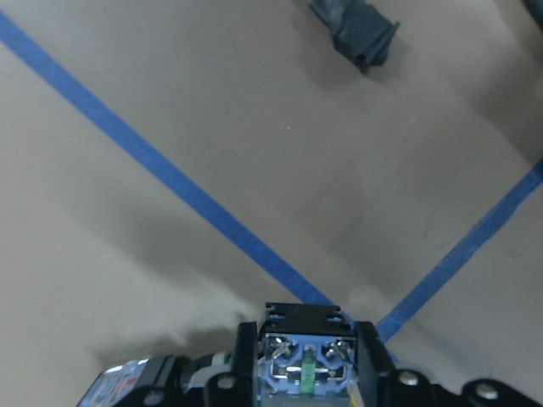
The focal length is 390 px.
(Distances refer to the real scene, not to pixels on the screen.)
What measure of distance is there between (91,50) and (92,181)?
5.9cm

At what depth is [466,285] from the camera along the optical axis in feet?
0.64

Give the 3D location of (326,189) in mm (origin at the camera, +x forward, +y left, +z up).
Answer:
(188, -25, 7)

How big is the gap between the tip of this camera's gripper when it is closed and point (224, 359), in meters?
0.04

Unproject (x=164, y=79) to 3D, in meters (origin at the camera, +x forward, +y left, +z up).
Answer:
(0.179, 0.050, 0.057)

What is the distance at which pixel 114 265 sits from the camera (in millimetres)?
191

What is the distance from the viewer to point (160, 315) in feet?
0.64

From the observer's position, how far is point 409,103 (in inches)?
7.19

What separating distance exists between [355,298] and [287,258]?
0.04m

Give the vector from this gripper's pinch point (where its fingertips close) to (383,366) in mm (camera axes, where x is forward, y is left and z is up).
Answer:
(-39, -21, 8)

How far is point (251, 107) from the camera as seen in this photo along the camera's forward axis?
181 mm

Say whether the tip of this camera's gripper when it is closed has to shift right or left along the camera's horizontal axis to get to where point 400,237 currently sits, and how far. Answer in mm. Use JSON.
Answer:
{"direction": "right", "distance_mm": 49}

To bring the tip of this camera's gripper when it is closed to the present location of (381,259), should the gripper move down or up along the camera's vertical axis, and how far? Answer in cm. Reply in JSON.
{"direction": "up", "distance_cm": 3.1}

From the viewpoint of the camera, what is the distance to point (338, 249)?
7.56 inches

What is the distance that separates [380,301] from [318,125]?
0.302 feet

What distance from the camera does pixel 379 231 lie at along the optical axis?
191mm

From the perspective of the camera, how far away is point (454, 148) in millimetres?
186

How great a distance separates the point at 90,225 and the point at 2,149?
0.05 metres

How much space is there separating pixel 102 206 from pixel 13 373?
9.9 centimetres

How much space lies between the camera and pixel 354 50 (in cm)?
16.6

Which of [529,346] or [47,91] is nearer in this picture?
[47,91]

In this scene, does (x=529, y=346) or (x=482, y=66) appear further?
(x=529, y=346)

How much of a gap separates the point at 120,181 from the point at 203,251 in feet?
0.17

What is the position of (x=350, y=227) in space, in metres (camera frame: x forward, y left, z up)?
(0.191, -0.037, -0.011)

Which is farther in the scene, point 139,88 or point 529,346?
point 529,346
